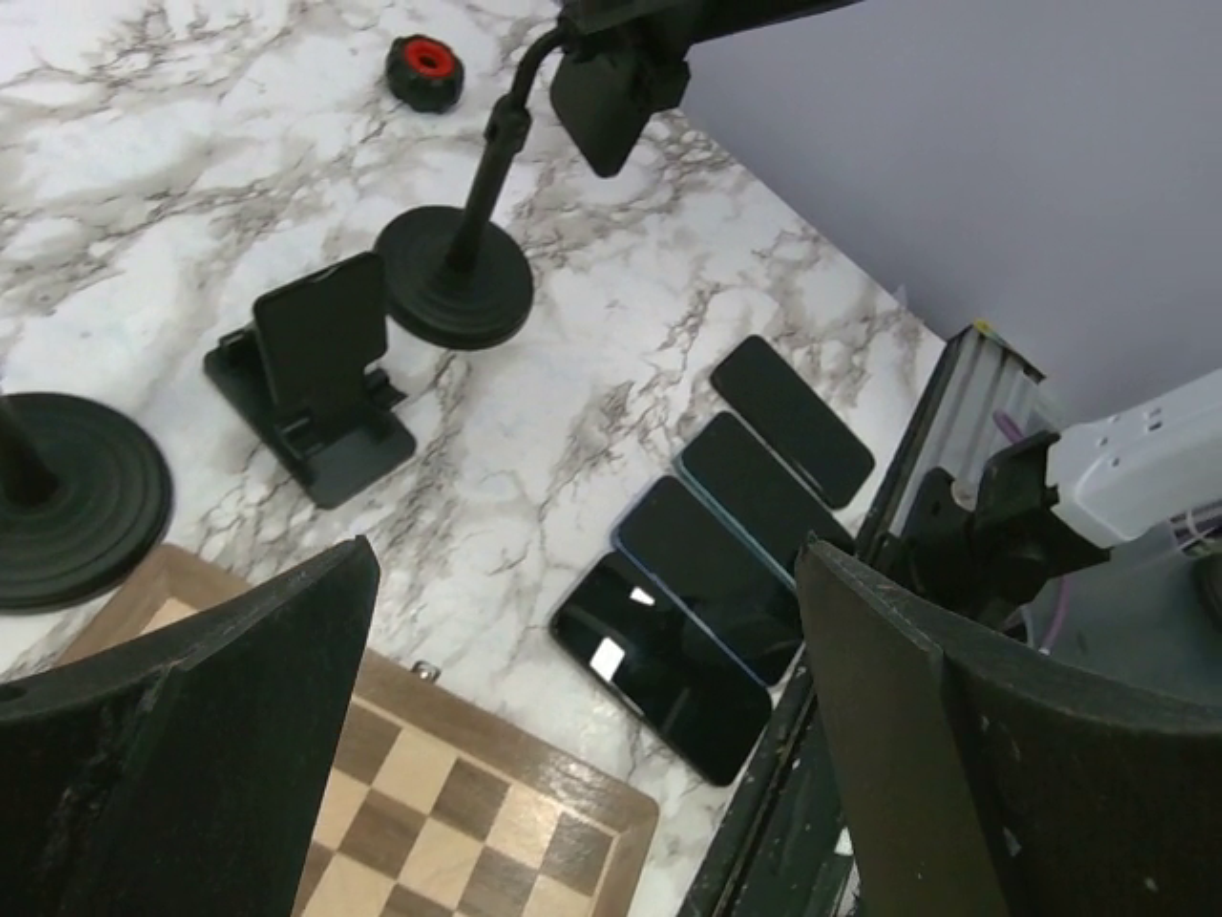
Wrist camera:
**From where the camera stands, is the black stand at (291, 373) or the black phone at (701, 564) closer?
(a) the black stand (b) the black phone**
a

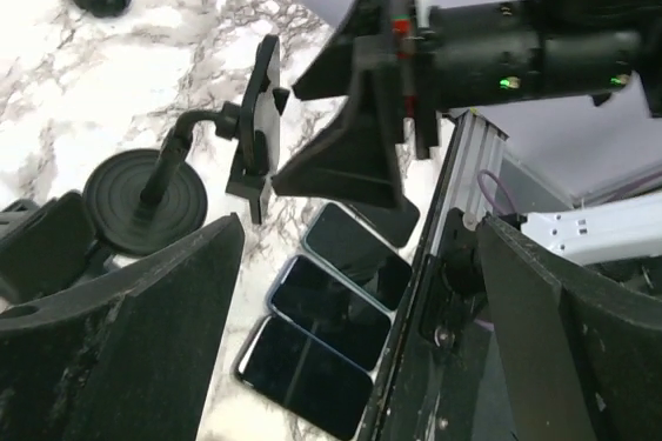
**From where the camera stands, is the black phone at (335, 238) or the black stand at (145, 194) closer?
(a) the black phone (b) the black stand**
b

